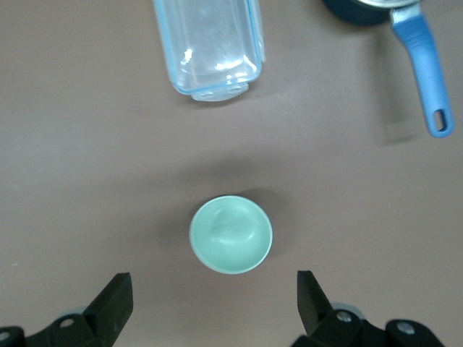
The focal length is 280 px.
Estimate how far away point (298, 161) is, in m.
0.478
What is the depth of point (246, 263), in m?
0.482
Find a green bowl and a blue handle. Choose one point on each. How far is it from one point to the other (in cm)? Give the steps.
Green bowl: at (230, 229), depth: about 50.5 cm
Blue handle: at (412, 30), depth: about 36.6 cm
Difference in the image plane: about 37.7 cm
Depth difference = 50.5 - 36.6 = 13.9 cm
Total distance = sqrt(difference in the image plane^2 + depth difference^2) = sqrt(37.7^2 + 13.9^2) = 40.2 cm
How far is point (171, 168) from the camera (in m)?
0.501
